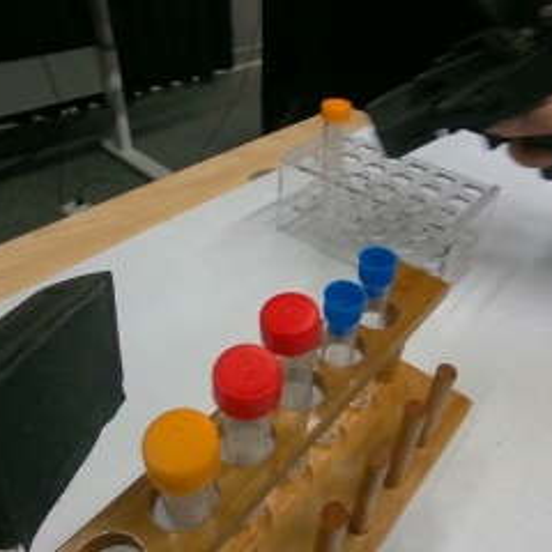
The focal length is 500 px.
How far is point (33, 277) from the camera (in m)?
0.406
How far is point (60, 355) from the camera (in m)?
0.073
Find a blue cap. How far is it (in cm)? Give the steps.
Pixel: (346, 297)
Edge pixels: (345, 281), (345, 332)
Size in pixels = 332 - 281 = 51 px
Physical size ~ 2.0 cm
Distance from the camera = focal length * physical size / size in pixels = 500 * 2.0 / 51 = 19.6 cm
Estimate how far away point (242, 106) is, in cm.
235.5
